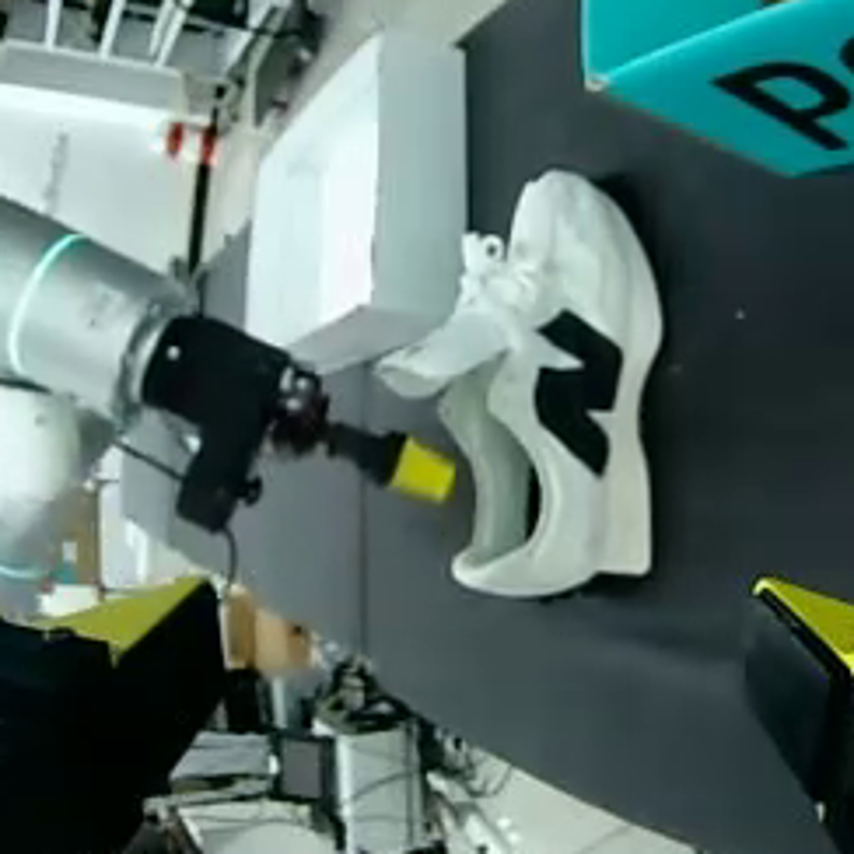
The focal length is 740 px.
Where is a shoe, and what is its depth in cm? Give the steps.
Location: (540, 355)
Edge pixels: (484, 239), (609, 573)
Size in pixels = √((609 − 484)² + (573 − 239)²) = 357 px
Real size ≈ 24.1 cm
Distance from the camera = focal length × real size / size in pixels = 740 × 24.1 / 357 = 50.0 cm
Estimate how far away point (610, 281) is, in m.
0.47
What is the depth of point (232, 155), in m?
4.41
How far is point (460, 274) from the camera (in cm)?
68.0
